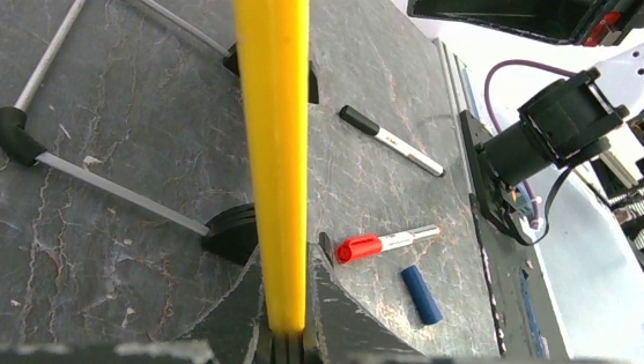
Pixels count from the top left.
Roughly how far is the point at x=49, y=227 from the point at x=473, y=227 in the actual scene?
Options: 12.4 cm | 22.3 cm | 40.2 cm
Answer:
40.2 cm
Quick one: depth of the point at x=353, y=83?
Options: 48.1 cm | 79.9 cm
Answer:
48.1 cm
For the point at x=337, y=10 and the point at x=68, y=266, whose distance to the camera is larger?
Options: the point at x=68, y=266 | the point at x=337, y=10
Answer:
the point at x=337, y=10
